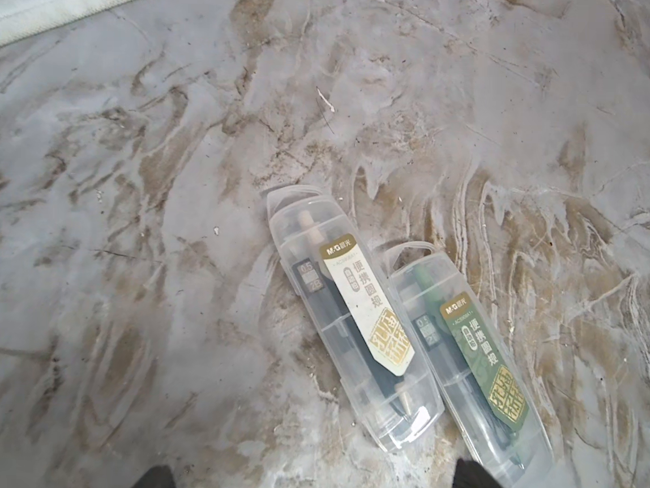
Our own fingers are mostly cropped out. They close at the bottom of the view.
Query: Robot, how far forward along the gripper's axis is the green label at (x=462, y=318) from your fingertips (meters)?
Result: around 0.11 m
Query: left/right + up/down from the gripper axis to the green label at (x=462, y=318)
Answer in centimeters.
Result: right 8 cm / down 3 cm
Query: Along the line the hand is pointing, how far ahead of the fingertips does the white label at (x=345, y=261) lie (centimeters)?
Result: around 12 cm
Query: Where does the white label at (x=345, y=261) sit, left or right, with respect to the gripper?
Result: right
